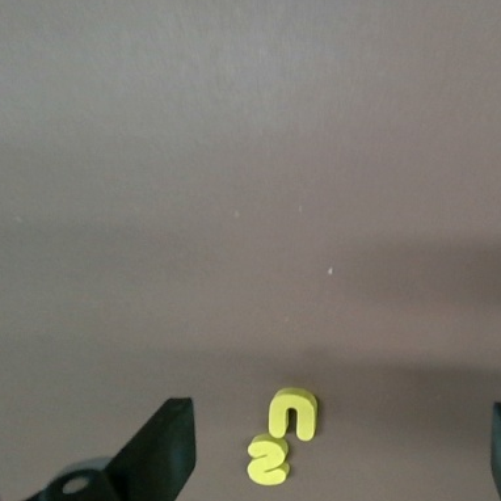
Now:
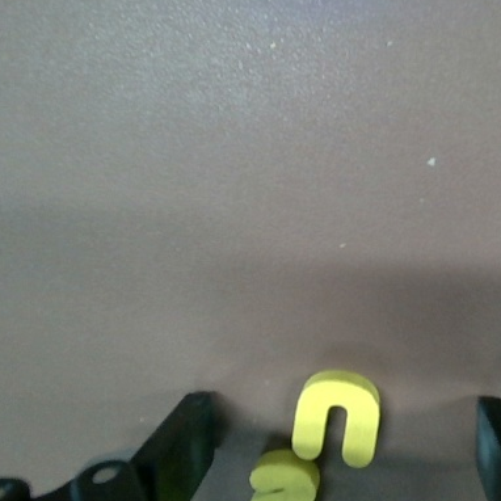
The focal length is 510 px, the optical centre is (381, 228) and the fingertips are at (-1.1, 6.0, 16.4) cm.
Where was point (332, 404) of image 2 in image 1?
[288, 407]
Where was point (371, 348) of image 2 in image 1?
[308, 374]
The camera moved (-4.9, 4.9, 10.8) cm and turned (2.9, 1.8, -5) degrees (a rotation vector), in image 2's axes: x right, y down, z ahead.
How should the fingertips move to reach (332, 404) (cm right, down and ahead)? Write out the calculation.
Same point in image 1: (288, 407)
Lens distortion: small
Without the rotation = (288, 407) rotated by (-2.9, -1.8, 5) degrees = (253, 428)
Disparity in x = 253 − 332 = -79 px
Pixels from centre = 253 − 381 = -128 px
Depth = (focal length × move right − pixels from centre × move ahead) ÷ disparity = (510 × (-4.9) − (-128) × 10.8) ÷ (-79) = (-2499 − (-1382.4)) ÷ (-79) = -1116.6 ÷ (-79) = 14.1 cm
Right of the camera = (x − centre x) × depth ÷ focal length = (332 − 381) × 14.1 ÷ 510 = -1.4 cm
Down from the camera = (y − centre y) × depth ÷ focal length = (404 − 228) × 14.1 ÷ 510 = 4.9 cm
Offset = (right, down, depth) − fingertips = (-1.4, 4.9, 14.1) − (-1.1, 6.0, 16.4) = (-0.3, -1.1, -2.3) cm
Between the fingers? maybe
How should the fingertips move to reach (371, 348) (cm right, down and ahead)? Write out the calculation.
Same point in image 1: (308, 374)
Lens distortion: small
Without the rotation = (308, 374) rotated by (-2.9, -1.8, 5) degrees = (276, 395)
Disparity in x = 276 − 371 = -95 px
Pixels from centre = 276 − 381 = -105 px
Depth = (focal length × move right − pixels from centre × move ahead) ÷ disparity = (510 × (-4.9) − (-105) × 10.8) ÷ (-95) = (-2499 − (-1134)) ÷ (-95) = -1365 ÷ (-95) = 14.4 cm
Right of the camera = (x − centre x) × depth ÷ focal length = (371 − 381) × 14.4 ÷ 510 = -0.3 cm
Down from the camera = (y − centre y) × depth ÷ focal length = (348 − 228) × 14.4 ÷ 510 = 3.4 cm
Offset = (right, down, depth) − fingertips = (-0.3, 3.4, 14.4) − (-1.1, 6.0, 16.4) = (0.8, -2.6, -2.0) cm
Between the fingers? no
